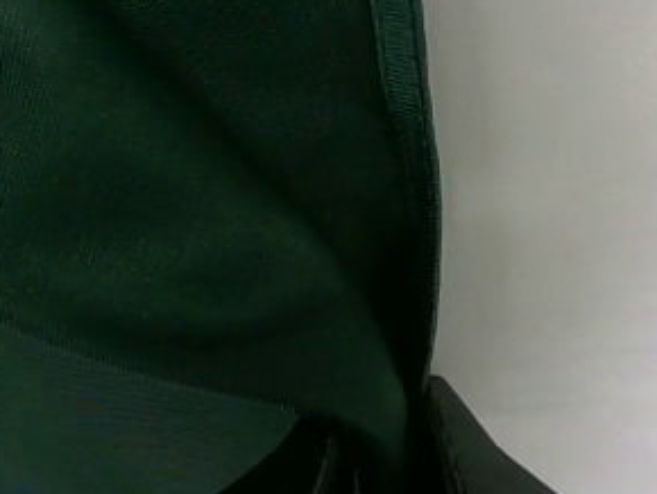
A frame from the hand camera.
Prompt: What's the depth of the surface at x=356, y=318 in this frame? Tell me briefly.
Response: The estimated depth of the surface at x=356, y=318 from the camera is 13.0 cm.

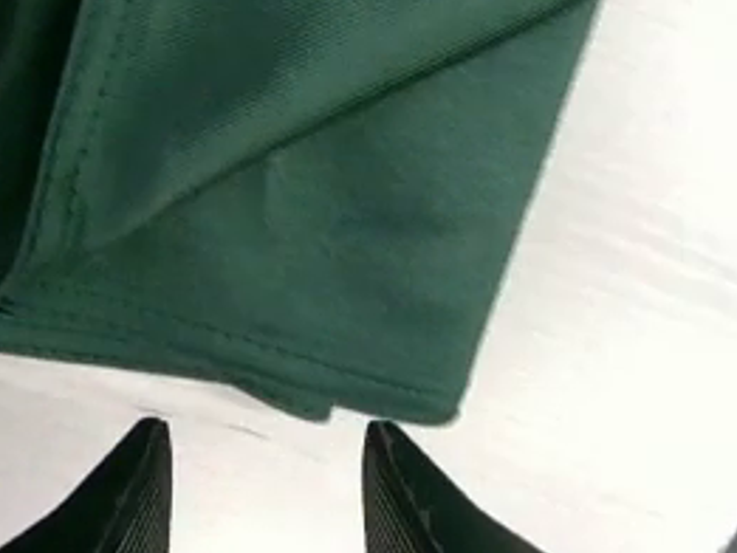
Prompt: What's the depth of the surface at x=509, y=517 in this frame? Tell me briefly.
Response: The estimated depth of the surface at x=509, y=517 from the camera is 24.1 cm.

